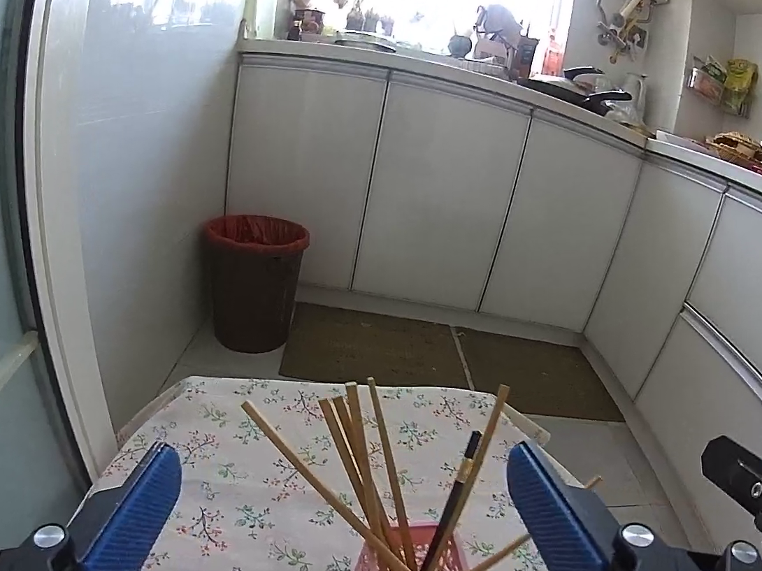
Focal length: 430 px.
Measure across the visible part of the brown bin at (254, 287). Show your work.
True size ≈ 37.5 cm
Edges: (230, 350), (260, 215)
Size in the image = √((260 − 230)² + (350 − 215)²) = 138 px
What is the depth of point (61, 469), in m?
0.371
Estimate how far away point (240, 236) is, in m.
1.123
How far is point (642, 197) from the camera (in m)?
1.023
